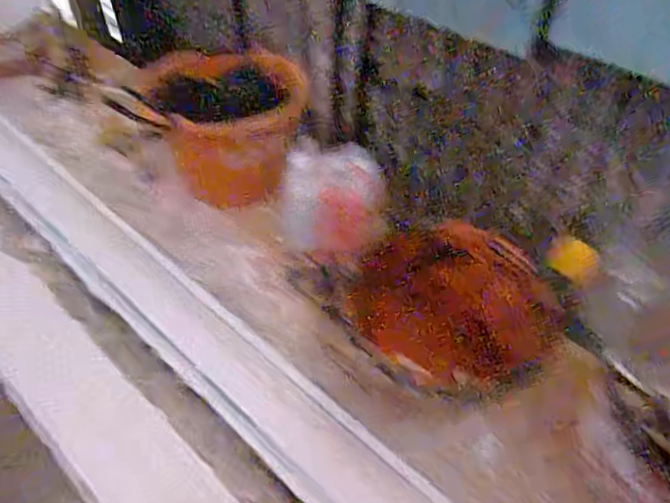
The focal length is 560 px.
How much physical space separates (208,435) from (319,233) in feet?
1.048

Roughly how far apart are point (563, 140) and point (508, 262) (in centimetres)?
16.2

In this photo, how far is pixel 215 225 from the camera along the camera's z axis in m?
1.023

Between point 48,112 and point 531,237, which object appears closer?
point 531,237

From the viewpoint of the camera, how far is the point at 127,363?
0.725 meters

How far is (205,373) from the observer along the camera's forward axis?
2.304 feet

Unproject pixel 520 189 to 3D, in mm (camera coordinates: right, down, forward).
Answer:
(229, -77, 690)

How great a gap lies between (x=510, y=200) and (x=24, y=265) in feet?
2.316

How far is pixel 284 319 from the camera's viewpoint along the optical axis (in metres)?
0.827

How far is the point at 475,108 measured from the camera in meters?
0.718

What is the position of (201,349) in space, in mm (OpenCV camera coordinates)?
(-175, 129, 729)

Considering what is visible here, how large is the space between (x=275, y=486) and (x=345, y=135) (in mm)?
463

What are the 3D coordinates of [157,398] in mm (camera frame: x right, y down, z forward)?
(-224, 185, 702)

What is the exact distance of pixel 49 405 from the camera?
642 mm

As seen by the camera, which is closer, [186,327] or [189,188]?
[186,327]

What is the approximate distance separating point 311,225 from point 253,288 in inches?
5.36

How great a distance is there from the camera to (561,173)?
0.646 metres

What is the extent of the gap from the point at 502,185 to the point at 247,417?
427 millimetres

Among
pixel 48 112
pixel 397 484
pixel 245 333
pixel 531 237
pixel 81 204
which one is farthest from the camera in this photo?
pixel 48 112

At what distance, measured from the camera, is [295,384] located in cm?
70.1

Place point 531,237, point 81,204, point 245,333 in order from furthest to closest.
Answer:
point 81,204, point 245,333, point 531,237

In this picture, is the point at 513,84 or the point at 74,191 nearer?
the point at 513,84

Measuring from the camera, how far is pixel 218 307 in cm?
79.2
